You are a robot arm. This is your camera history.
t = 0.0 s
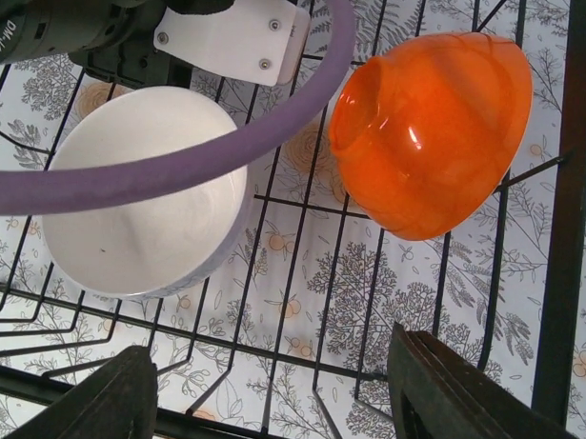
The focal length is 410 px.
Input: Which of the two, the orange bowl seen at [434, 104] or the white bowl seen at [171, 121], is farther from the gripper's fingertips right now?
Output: the white bowl
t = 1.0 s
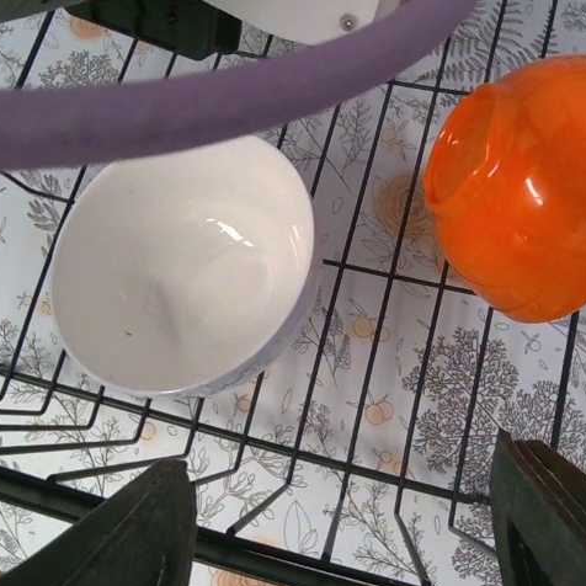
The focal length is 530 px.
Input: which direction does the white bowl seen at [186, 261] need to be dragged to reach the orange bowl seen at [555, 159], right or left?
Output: right
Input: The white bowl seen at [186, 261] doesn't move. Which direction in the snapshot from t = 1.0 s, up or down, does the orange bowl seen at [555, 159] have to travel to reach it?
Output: down
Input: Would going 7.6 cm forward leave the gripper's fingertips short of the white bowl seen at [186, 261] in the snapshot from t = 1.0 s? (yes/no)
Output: yes
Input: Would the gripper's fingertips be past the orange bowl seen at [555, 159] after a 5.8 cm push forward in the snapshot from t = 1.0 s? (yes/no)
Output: no
